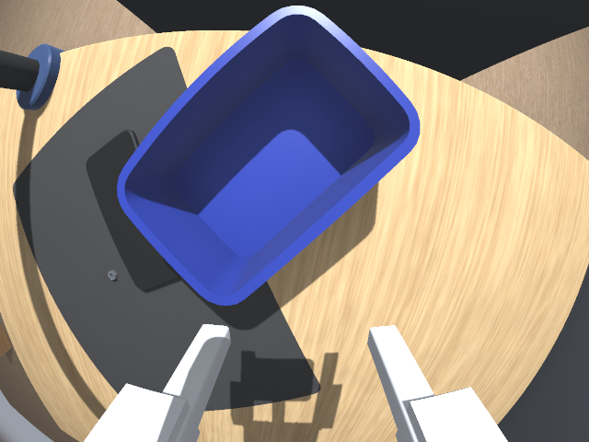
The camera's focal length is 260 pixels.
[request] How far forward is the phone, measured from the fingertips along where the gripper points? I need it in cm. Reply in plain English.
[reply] 10.4 cm or so.
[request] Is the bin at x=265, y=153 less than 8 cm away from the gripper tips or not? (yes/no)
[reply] No.
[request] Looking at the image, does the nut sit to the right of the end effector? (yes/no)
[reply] No.
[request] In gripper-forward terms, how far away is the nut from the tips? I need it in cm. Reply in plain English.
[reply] It's 11.2 cm.
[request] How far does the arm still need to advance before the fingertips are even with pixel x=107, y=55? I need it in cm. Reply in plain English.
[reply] Approx. 10.8 cm.
